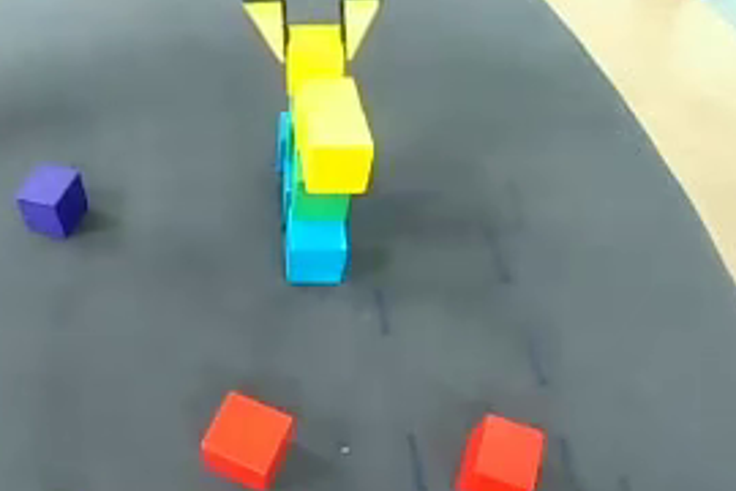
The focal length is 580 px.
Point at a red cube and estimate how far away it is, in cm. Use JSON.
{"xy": [246, 440], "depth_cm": 23.7}
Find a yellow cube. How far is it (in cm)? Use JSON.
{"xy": [336, 151], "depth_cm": 25.7}
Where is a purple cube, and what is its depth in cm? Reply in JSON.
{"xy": [53, 200], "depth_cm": 30.1}
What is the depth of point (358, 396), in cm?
28.6
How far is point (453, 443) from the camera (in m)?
0.276
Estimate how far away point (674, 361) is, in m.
0.317
